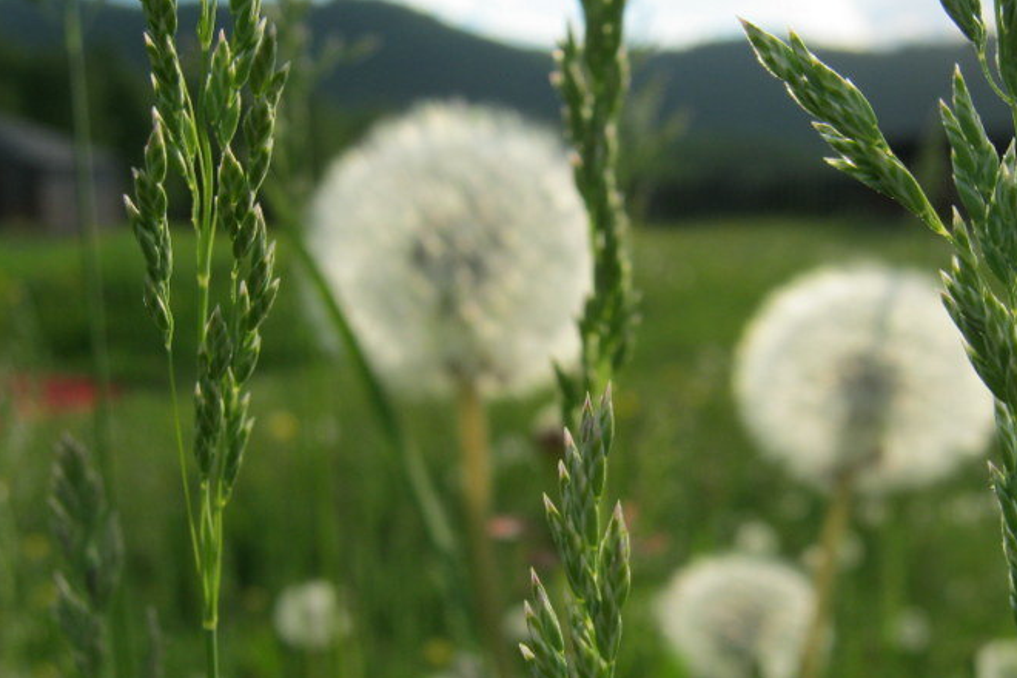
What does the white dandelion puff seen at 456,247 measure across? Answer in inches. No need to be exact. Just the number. 2
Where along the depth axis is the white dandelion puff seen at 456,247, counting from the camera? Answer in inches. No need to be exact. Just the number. 12
